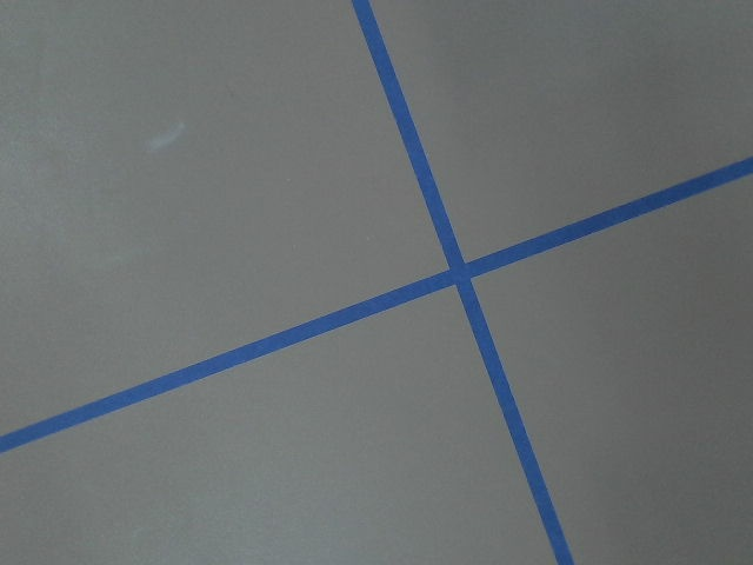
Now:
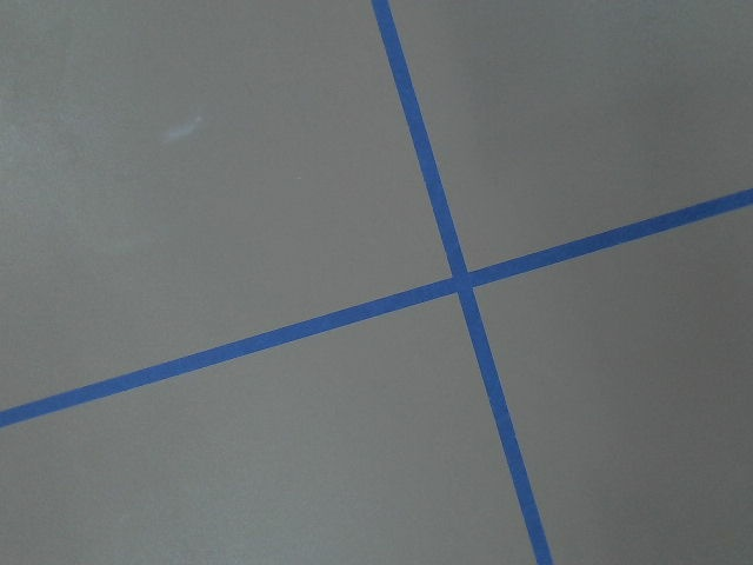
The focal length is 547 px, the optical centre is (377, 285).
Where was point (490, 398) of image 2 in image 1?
[495, 388]
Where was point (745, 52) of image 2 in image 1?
[731, 21]
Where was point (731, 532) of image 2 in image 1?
[742, 504]
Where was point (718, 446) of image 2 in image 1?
[725, 420]
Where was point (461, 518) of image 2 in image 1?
[474, 509]
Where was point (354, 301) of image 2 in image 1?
[352, 300]
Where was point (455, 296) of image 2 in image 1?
[454, 288]
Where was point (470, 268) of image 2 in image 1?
[466, 259]
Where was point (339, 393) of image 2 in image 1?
[343, 393]
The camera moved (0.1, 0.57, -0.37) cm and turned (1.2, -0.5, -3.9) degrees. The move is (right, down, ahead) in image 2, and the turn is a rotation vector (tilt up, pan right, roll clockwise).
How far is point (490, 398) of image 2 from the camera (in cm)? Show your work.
In image 1: (495, 388)
Lens distortion: small
With the camera's turn undone = (495, 388) rotated by (-1.2, 0.5, 3.9) degrees = (493, 408)
Parallax in y = 408 - 398 = 10 px
Pixels from centre = 408 - 285 = 123 px
Depth = (focal length · move down - pixels from centre · move ahead) / parallax = (547 · 0.57 - 123 · (-0.37)) / 10 = (311.79 - (-45.51)) / 10 = 357.3 / 10 = 35.7 cm
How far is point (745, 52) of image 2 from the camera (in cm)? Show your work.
In image 1: (731, 21)
Lens distortion: small
With the camera's turn undone = (731, 21) rotated by (-1.2, 0.5, 3.9) degrees = (751, 58)
Parallax in x = 751 - 745 = 6 px, too small to triangulate
Depth by eye ≈ 33.9 cm
